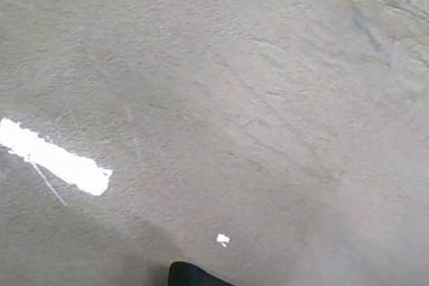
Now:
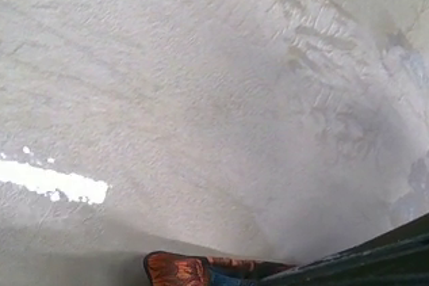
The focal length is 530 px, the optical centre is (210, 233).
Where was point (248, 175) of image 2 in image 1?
[397, 261]
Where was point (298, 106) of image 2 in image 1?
out of view
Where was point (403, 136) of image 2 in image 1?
out of view
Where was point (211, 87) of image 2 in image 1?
[384, 179]
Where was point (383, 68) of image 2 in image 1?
out of view
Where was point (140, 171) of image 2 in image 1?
[313, 239]
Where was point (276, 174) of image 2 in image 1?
[421, 265]
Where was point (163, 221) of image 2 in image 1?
out of view
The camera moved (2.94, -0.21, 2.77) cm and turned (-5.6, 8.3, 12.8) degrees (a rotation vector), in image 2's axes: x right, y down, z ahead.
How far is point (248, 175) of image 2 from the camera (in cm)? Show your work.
In image 1: (397, 261)
Lens distortion: small
With the camera's turn undone = (397, 261) rotated by (5.6, -8.3, -12.8) degrees = (311, 177)
Disparity in x = 311 - 248 = 63 px
Pixels from centre = 311 - 210 = 101 px
Depth = (focal length · move right - pixels from centre · move ahead) / disparity = (530 · 2.94 - 101 · 2.77) / 63 = (1558.2 - 279.77) / 63 = 1278.43 / 63 = 20.3 cm
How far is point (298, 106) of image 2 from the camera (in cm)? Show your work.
In image 1: out of view, so can't triangulate
Depth by eye ≈ 21.6 cm
